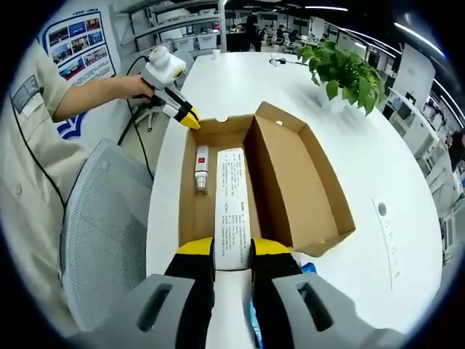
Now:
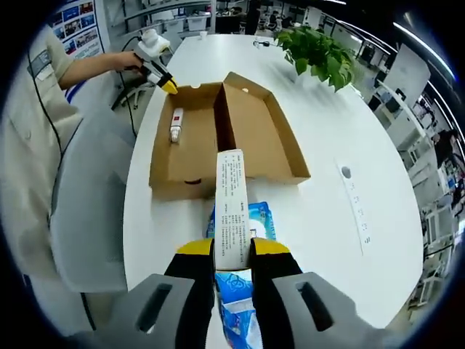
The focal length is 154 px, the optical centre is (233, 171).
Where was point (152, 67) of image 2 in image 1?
[166, 97]
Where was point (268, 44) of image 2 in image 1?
[284, 61]
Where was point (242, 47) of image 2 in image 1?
[258, 66]
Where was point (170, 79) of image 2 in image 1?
[190, 111]
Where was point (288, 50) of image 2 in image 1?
[315, 71]
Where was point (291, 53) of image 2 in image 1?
[318, 74]
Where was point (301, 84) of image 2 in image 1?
[329, 108]
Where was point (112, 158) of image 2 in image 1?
[126, 207]
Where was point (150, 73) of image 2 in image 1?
[165, 103]
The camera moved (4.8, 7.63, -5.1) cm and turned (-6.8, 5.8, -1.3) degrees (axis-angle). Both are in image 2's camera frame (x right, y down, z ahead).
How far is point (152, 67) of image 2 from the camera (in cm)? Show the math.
Same point in image 1: (166, 97)
Lens distortion: too large to triangulate
Estimated depth ≈ 28.1 cm
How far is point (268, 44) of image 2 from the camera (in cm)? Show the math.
Same point in image 1: (284, 61)
Lens distortion: too large to triangulate
Estimated depth ≈ 90.2 cm
